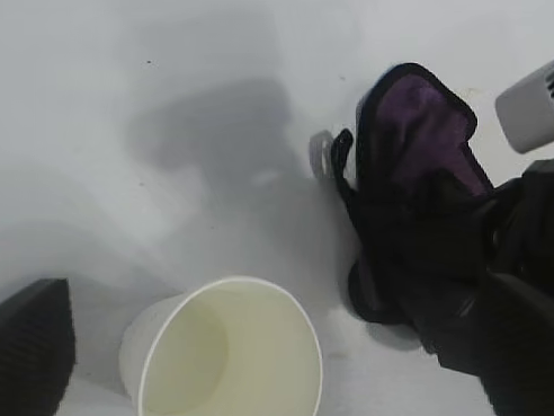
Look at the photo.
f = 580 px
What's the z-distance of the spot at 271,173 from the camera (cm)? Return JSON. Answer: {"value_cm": 31.2}
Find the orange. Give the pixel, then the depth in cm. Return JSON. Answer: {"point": null, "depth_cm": null}
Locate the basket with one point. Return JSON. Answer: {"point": null}
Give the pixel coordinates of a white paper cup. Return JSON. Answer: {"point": [223, 377]}
